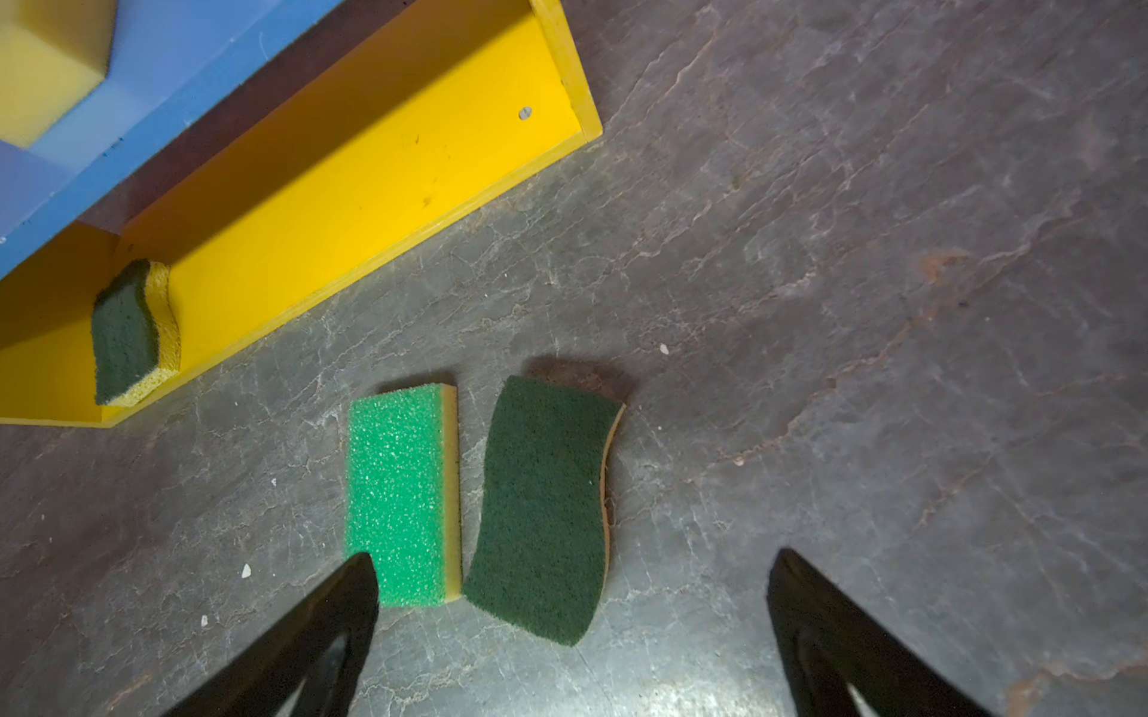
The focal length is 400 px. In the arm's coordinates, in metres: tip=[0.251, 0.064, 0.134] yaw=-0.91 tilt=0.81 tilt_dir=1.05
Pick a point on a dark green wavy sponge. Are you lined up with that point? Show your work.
Dark green wavy sponge: at (536, 578)
Where the gripper would land, going straight down: (651, 517)
Gap right in the image ≈ -0.052 m
Gap up in the image ≈ -0.024 m
Image right, in the arm's axes = (cos(yaw), sin(yaw)) = (cos(-0.91), sin(-0.91)) = (0.614, -0.790)
Image up, in the arm's axes = (-sin(yaw), cos(yaw)) = (0.790, 0.614)
Move = gap right · image right + gap up · image up = -0.052 · (0.614, -0.790) + (-0.024) · (0.790, 0.614) = (-0.051, 0.026) m
New position = tip + move = (0.251, 0.064) + (-0.051, 0.026) = (0.200, 0.090) m
Distance to move = √((-0.051)² + 0.026²) = 0.057 m
Lined up (within 0.02 m)? 0.057 ≥ 0.02, so no
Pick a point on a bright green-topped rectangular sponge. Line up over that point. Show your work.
Bright green-topped rectangular sponge: at (404, 424)
Where the gripper would land, going straight down: (651, 517)
Gap right in the image ≈ -0.141 m
Gap up in the image ≈ 0.048 m
Image right, in the arm's axes = (cos(yaw), sin(yaw)) = (cos(-0.91), sin(-0.91)) = (0.614, -0.790)
Image up, in the arm's axes = (-sin(yaw), cos(yaw)) = (0.790, 0.614)
Move = gap right · image right + gap up · image up = -0.141 · (0.614, -0.790) + 0.048 · (0.790, 0.614) = (-0.049, 0.141) m
New position = tip + move = (0.251, 0.064) + (-0.049, 0.141) = (0.202, 0.205) m
Distance to move = √((-0.049)² + 0.141²) = 0.149 m
Already lined up (within 0.02 m)? 0.149 ≥ 0.02, so no
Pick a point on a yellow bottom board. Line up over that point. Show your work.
Yellow bottom board: at (404, 138)
Where the gripper would land, going straight down: (651, 517)
Gap right in the image ≈ -0.169 m
Gap up in the image ≈ 0.252 m
Image right, in the arm's axes = (cos(yaw), sin(yaw)) = (cos(-0.91), sin(-0.91)) = (0.614, -0.790)
Image up, in the arm's axes = (-sin(yaw), cos(yaw)) = (0.790, 0.614)
Move = gap right · image right + gap up · image up = -0.169 · (0.614, -0.790) + 0.252 · (0.790, 0.614) = (0.095, 0.288) m
New position = tip + move = (0.251, 0.064) + (0.095, 0.288) = (0.346, 0.352) m
Distance to move = √(0.095² + 0.288²) = 0.303 m
Already lined up (within 0.02 m)? 0.303 ≥ 0.02, so no
